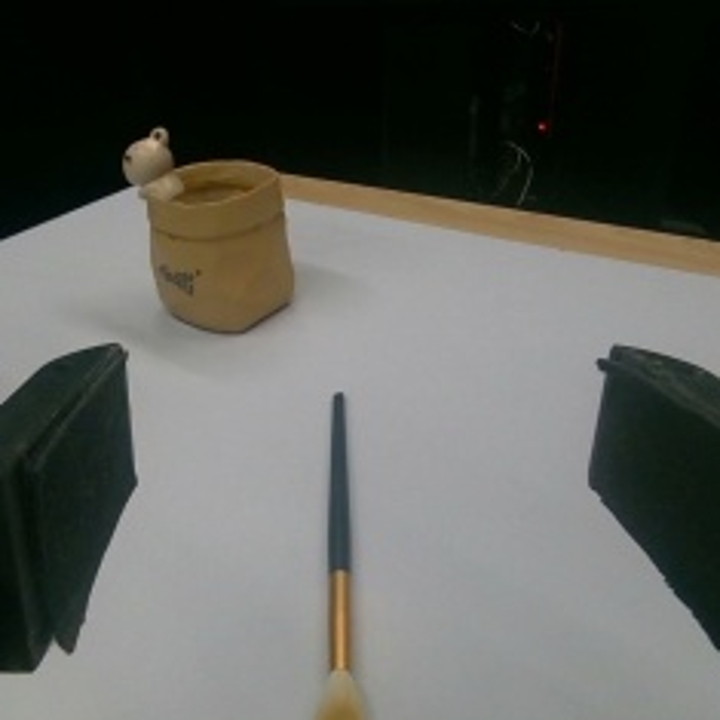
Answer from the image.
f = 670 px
How far should the jaws open to grab the tan cup @ <219, 231>? In metres, please. Digits only.
=> 0.075
Which of the tan cup @ <219, 231> and the brush @ <341, 684> is the camera farther from?
=> tan cup
